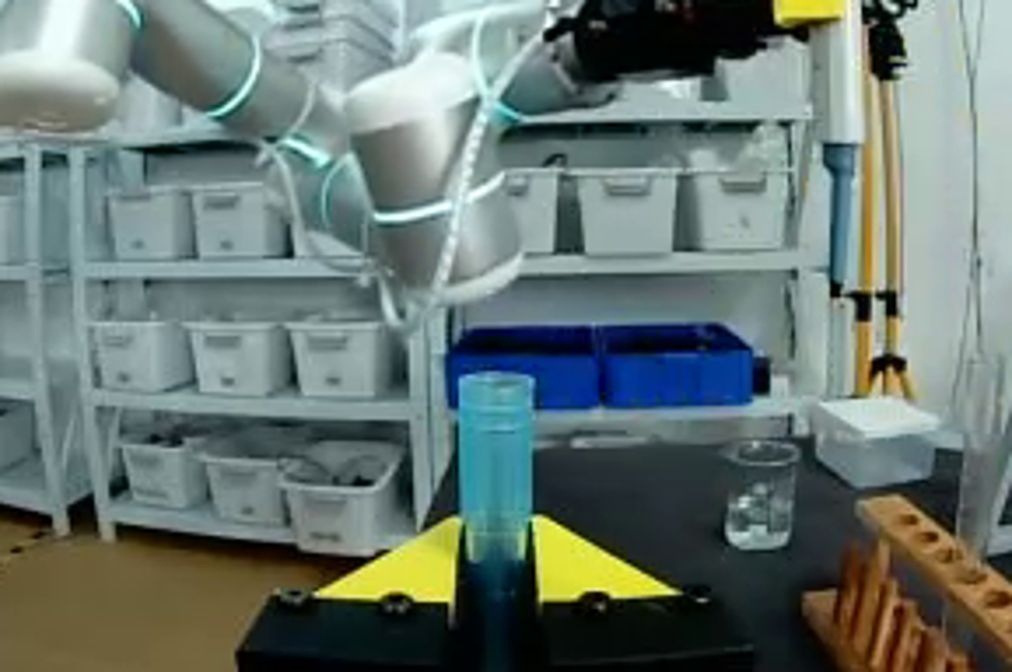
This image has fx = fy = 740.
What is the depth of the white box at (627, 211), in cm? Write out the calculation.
True span ≈ 24.4 cm
Opposite edges: (583, 211), (674, 211)
Apparent span = 674 - 583 = 91 px
Depth = focal length * true span / apparent span = 740 * 24.4 / 91 = 198.4 cm
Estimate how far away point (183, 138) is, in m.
2.148
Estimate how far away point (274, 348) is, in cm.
217.4
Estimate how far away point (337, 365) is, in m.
2.123
